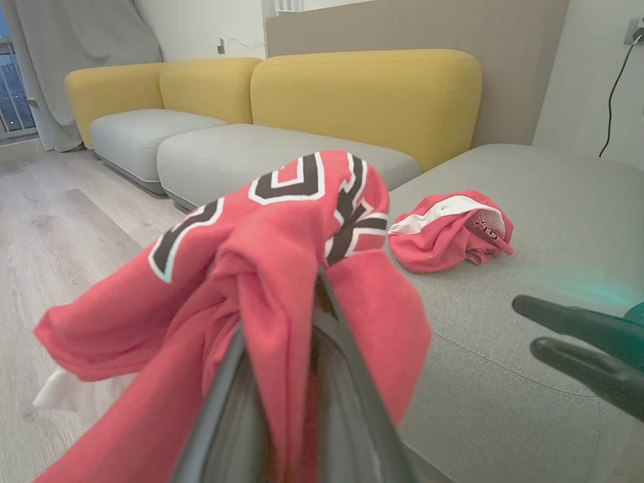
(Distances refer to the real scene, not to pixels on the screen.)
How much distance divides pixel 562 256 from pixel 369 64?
1027 mm

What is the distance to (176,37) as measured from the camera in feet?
8.518

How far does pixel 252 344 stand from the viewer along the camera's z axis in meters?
0.068

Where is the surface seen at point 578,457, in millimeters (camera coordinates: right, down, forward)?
(303, 255, 393)

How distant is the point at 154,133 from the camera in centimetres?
160.3

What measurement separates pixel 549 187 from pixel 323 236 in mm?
943

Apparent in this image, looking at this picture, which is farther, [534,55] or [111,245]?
[111,245]

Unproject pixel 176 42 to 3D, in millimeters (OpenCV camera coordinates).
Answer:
(-1230, -1689, 2625)

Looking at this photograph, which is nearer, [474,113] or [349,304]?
[349,304]

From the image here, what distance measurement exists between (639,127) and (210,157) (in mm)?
1585

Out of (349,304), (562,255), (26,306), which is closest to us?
(349,304)

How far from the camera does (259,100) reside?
5.768ft

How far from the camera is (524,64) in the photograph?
114.2 cm

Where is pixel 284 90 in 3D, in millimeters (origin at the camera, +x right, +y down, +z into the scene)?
(-190, -752, 1602)

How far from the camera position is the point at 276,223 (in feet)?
0.272

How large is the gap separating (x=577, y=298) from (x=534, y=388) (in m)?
0.165

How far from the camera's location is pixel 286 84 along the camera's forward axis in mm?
1576

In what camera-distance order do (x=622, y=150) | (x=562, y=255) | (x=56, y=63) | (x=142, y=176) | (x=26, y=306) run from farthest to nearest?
1. (x=56, y=63)
2. (x=142, y=176)
3. (x=622, y=150)
4. (x=26, y=306)
5. (x=562, y=255)

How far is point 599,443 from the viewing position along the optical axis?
1.281 feet

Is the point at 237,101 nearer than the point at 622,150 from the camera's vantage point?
No

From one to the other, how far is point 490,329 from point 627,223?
50.2 cm

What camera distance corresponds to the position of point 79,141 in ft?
8.788

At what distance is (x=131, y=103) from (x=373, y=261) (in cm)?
285.3
